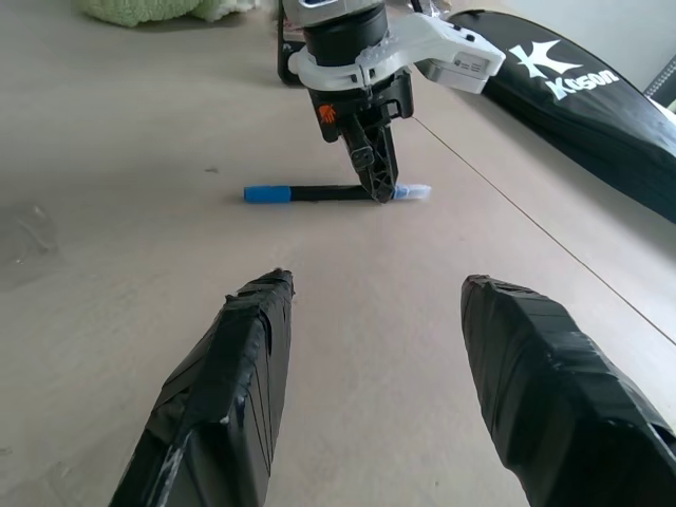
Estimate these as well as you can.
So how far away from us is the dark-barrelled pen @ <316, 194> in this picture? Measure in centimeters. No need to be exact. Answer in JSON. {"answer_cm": 30}
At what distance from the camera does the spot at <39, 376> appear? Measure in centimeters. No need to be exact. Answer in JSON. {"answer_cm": 19}
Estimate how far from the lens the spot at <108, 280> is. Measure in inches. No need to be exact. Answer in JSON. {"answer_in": 9}
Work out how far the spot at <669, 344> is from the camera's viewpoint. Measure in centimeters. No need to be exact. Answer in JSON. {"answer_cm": 30}
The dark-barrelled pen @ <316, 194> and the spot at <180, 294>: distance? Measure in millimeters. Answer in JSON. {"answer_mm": 118}
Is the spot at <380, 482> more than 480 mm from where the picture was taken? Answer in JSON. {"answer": false}
